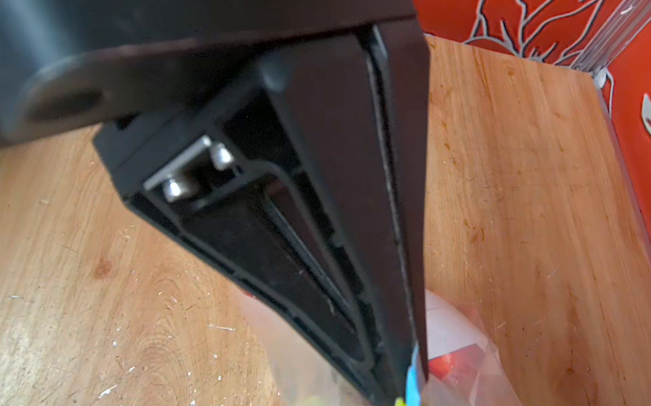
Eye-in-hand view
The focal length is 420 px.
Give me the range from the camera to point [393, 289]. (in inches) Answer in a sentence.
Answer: Seen from the camera, point [393, 289] lies at a depth of 3.5 inches.
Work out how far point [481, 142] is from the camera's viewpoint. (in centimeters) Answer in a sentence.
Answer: Point [481, 142] sits 51.5 centimeters from the camera.
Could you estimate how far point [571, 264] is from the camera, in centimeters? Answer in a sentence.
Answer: Point [571, 264] sits 45.4 centimeters from the camera.
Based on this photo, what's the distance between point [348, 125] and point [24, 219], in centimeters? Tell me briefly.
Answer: Straight-line distance, point [348, 125] to point [24, 219]: 41.0 centimeters.
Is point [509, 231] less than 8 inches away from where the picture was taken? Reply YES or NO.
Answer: NO
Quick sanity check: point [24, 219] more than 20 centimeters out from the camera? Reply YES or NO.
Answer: YES
